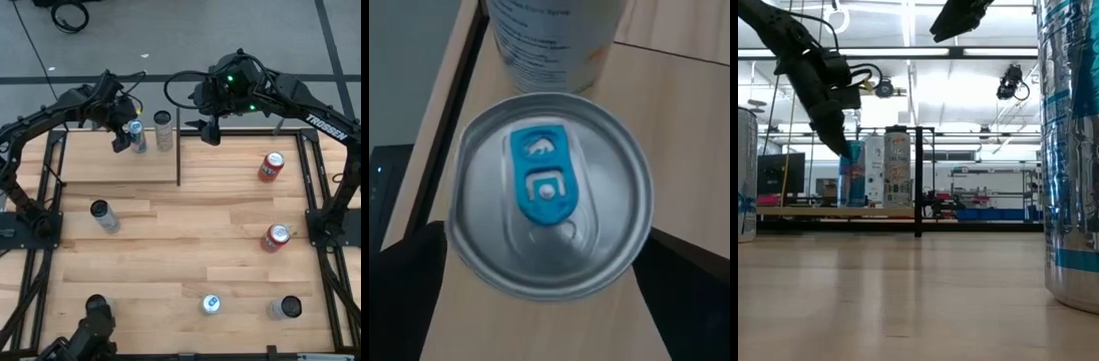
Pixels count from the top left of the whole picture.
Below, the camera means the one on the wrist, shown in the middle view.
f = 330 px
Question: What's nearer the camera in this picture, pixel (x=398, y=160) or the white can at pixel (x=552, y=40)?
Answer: the white can at pixel (x=552, y=40)

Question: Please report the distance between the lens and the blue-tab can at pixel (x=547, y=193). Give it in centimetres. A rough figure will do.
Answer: roughly 8 centimetres

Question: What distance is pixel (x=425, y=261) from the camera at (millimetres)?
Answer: roughly 77 millimetres

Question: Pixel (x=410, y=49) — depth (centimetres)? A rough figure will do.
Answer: roughly 116 centimetres

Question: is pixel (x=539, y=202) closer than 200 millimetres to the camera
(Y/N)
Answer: Y

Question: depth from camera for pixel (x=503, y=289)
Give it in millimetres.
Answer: roughly 73 millimetres

